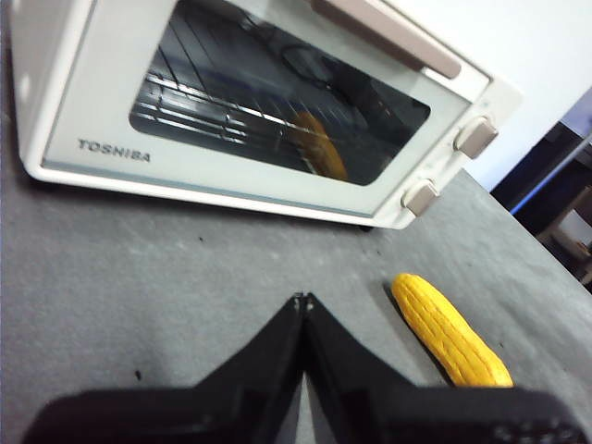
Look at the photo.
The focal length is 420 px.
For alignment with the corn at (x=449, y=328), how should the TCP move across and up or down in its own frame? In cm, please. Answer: Shift 12.2 centimeters to the right and 13.7 centimeters down.
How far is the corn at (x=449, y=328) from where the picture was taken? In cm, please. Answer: Maybe 35.4 centimeters.
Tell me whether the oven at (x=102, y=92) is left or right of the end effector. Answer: Should be left.
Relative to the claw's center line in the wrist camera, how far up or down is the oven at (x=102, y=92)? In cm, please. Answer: Moving 5.8 centimeters up aligns it.
